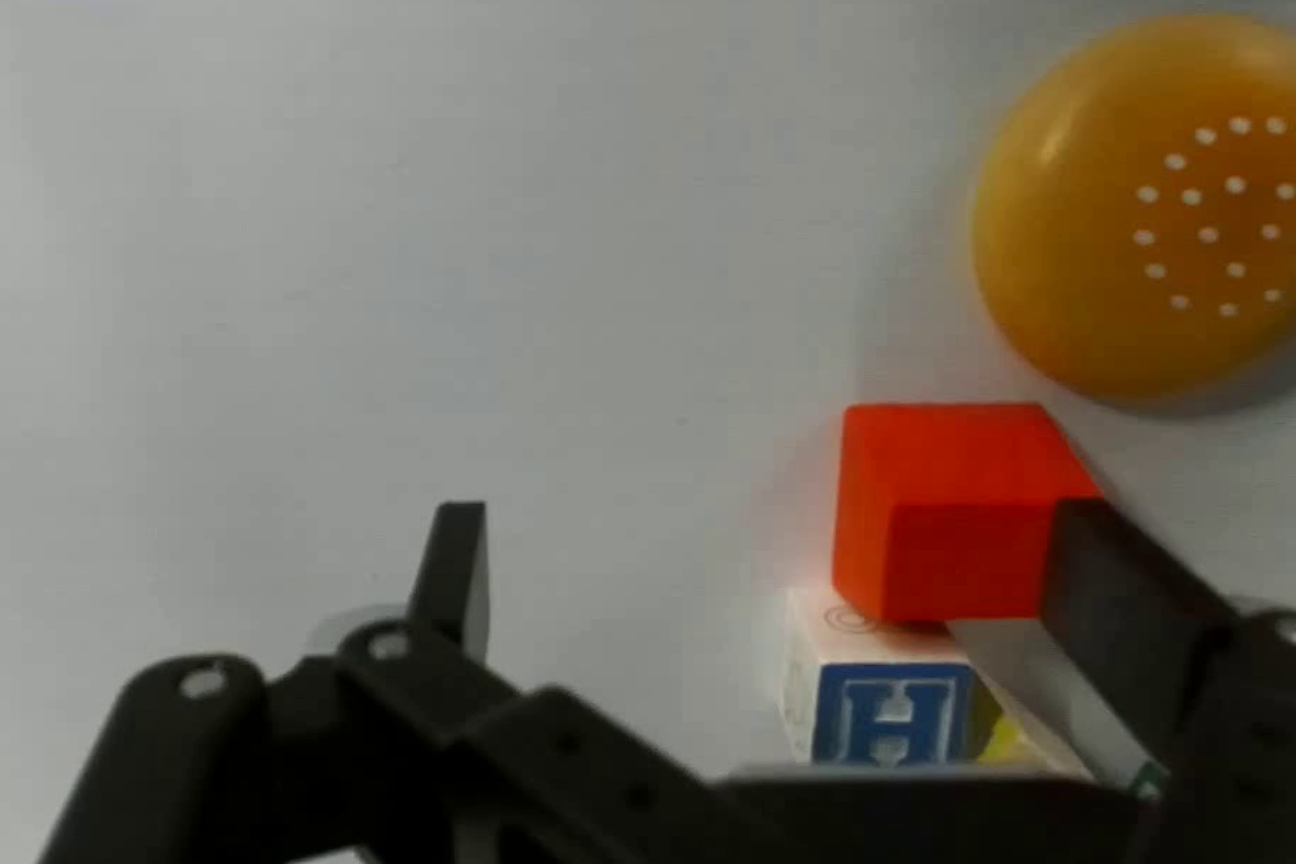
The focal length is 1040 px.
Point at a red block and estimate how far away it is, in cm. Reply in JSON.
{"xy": [954, 511], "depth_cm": 17.7}
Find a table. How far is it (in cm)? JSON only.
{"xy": [255, 246], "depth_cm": 19.6}
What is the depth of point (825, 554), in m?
0.216
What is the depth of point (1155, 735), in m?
0.132
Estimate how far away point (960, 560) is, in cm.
18.1
